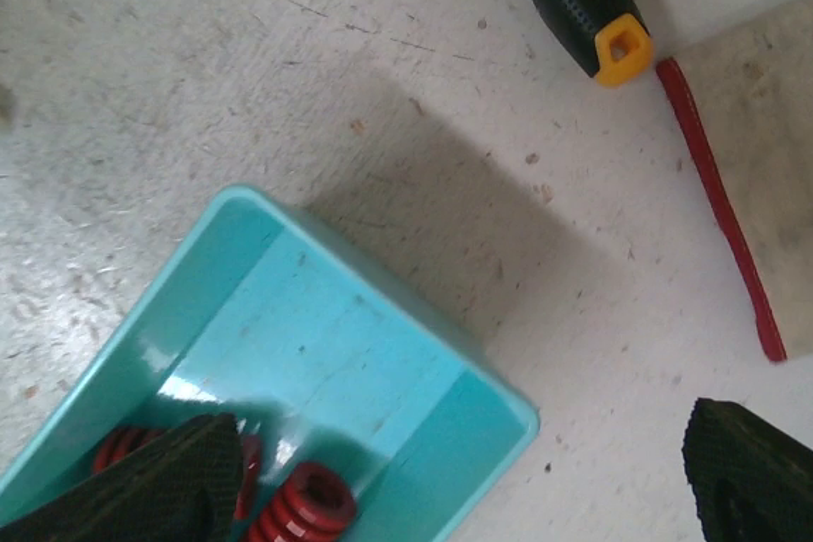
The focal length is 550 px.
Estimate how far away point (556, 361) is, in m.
0.226
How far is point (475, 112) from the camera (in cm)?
21.3
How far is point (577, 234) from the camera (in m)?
0.221
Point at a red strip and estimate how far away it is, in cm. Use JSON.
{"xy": [720, 212], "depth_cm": 21.7}
